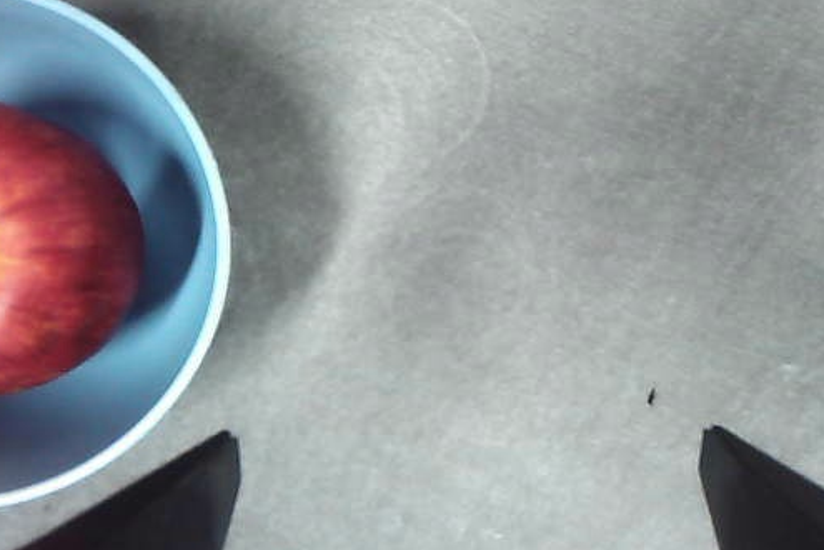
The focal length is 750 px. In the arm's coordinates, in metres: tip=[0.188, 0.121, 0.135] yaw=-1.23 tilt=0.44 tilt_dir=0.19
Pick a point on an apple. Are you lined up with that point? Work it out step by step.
Apple: at (34, 229)
Spot straight below the gripper: (444, 389)
Offset right in the image ≈ -0.093 m
Offset up in the image ≈ 0.040 m
Image right, in the arm's axes = (cos(yaw), sin(yaw)) = (cos(-1.23), sin(-1.23)) = (0.334, -0.942)
Image up, in the arm's axes = (-sin(yaw), cos(yaw)) = (0.942, 0.334)
Move = offset right × image right + offset up × image up = -0.093 × (0.334, -0.942) + 0.040 × (0.942, 0.334) = (0.007, 0.101) m
New position = tip + move = (0.188, 0.121) + (0.007, 0.101) = (0.195, 0.222) m
Distance to move = √(0.007² + 0.101²) = 0.101 m
Lined up (within 0.02 m)? 0.101 ≥ 0.02, so no
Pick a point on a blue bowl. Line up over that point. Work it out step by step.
Blue bowl: at (9, 42)
Spot straight below the gripper: (444, 389)
Offset right in the image ≈ -0.114 m
Offset up in the image ≈ 0.091 m
Image right, in the arm's axes = (cos(yaw), sin(yaw)) = (cos(-1.23), sin(-1.23)) = (0.334, -0.942)
Image up, in the arm's axes = (-sin(yaw), cos(yaw)) = (0.942, 0.334)
Move = offset right × image right + offset up × image up = -0.114 × (0.334, -0.942) + 0.091 × (0.942, 0.334) = (0.048, 0.138) m
New position = tip + move = (0.188, 0.121) + (0.048, 0.138) = (0.236, 0.259) m
Distance to move = √(0.048² + 0.138²) = 0.146 m
Already lined up (within 0.02 m)? 0.146 ≥ 0.02, so no
